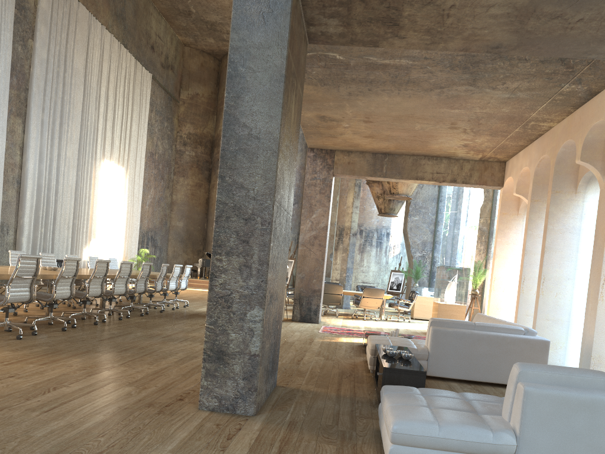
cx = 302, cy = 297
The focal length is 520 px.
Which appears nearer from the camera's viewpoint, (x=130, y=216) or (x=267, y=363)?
(x=267, y=363)

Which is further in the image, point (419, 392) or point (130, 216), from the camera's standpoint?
point (130, 216)

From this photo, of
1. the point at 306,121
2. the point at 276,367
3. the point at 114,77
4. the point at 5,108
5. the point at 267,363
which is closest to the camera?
the point at 267,363

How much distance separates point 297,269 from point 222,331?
7716 millimetres

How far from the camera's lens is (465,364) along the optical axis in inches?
238

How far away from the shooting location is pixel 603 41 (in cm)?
431

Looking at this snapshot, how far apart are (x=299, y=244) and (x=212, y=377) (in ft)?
25.7

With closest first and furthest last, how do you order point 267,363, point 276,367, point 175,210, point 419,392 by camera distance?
point 419,392 < point 267,363 < point 276,367 < point 175,210

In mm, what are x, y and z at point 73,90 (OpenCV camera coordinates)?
(-7053, -6377, 15996)

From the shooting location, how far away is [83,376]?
469 cm

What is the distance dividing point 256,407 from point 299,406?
53cm

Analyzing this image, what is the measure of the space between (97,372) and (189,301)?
967 cm

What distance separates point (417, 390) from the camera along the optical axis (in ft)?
12.0

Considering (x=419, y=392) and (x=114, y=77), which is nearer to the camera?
(x=419, y=392)

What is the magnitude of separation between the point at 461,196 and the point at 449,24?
25.4 meters

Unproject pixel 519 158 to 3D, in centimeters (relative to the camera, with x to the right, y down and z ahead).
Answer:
(425, -271, 1018)

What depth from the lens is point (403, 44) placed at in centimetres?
470

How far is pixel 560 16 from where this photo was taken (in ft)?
13.1

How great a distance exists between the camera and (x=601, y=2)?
3756mm

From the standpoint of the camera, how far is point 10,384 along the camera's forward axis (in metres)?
4.19

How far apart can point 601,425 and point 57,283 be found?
6.60 metres

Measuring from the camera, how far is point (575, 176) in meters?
8.24

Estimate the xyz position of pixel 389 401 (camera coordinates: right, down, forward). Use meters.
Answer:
(0.55, 0.66, 3.30)
